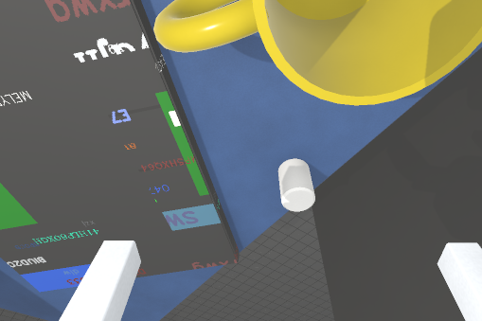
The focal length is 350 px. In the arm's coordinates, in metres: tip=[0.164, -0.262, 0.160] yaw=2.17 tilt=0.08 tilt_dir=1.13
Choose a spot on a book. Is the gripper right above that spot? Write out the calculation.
Book: pixel (78, 142)
Going straight down, the gripper lands at: (268, 73)
Error right in the picture ≈ -0.105 m
Error up in the picture ≈ -0.033 m
Picture right, in the arm's axes = (cos(yaw), sin(yaw)) = (cos(2.17), sin(2.17)) = (-0.564, 0.826)
Picture up, in the arm's axes = (-sin(yaw), cos(yaw)) = (-0.826, -0.564)
Move = error right × picture right + error up × picture up = -0.105 × (-0.564, 0.826) + (-0.033) × (-0.826, -0.564) = (0.086, -0.068) m
Goal = tip + move = (0.164, -0.262) + (0.086, -0.068) = (0.250, -0.330) m
Distance to move = √(0.086² + (-0.068)²) = 0.110 m
Lined up (within 0.02 m)? 0.110 ≥ 0.02, so no
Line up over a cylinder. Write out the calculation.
Cylinder: pixel (295, 185)
Going straight down, the gripper lands at: (268, 73)
Error right in the picture ≈ 0.015 m
Error up in the picture ≈ -0.056 m
Picture right, in the arm's axes = (cos(yaw), sin(yaw)) = (cos(2.17), sin(2.17)) = (-0.564, 0.826)
Picture up, in the arm's axes = (-sin(yaw), cos(yaw)) = (-0.826, -0.564)
Move = error right × picture right + error up × picture up = 0.015 × (-0.564, 0.826) + (-0.056) × (-0.826, -0.564) = (0.038, 0.044) m
Goal = tip + move = (0.164, -0.262) + (0.038, 0.044) = (0.202, -0.218) m
Distance to move = √(0.038² + 0.044²) = 0.058 m
Lined up before moving (within 0.02 m)? 0.058 ≥ 0.02, so no
